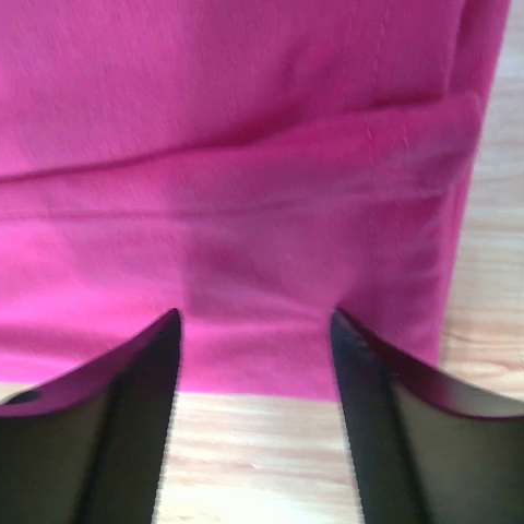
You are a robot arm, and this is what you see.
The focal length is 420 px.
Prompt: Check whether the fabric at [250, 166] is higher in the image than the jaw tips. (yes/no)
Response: Yes.

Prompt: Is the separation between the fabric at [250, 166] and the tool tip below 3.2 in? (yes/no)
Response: Yes.

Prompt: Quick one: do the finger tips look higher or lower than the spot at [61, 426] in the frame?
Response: Higher.

